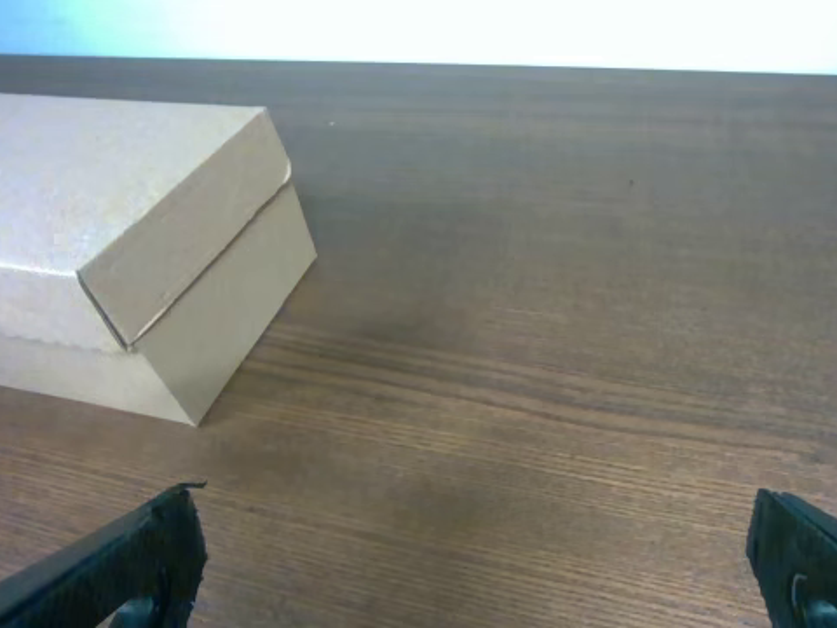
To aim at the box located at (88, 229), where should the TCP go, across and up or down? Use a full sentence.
The alignment correction needed for the box located at (88, 229) in the gripper frame is 0.156 m left and 0.009 m up.
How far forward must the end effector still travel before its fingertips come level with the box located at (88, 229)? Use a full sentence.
The approach depth from the fingertips to the box located at (88, 229) is about 0.142 m.
